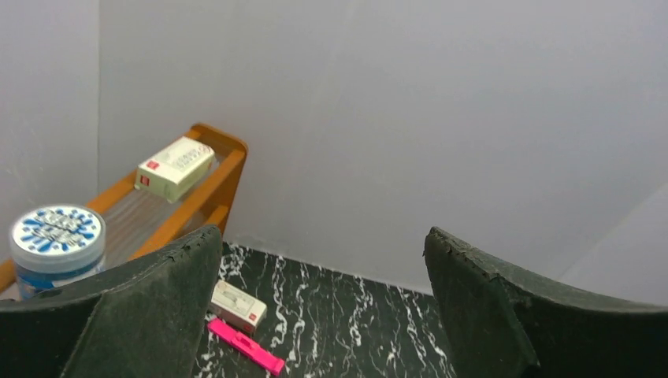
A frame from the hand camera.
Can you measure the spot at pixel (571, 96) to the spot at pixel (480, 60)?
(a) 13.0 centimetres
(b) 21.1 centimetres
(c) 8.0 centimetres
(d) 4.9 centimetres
b
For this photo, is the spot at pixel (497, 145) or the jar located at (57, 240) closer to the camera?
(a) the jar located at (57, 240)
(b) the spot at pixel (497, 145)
a
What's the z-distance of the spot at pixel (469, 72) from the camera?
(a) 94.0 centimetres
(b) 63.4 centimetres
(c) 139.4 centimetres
b
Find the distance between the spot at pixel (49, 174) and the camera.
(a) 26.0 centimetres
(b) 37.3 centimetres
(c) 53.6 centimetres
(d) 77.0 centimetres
c
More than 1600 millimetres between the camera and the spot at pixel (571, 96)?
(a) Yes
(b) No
b
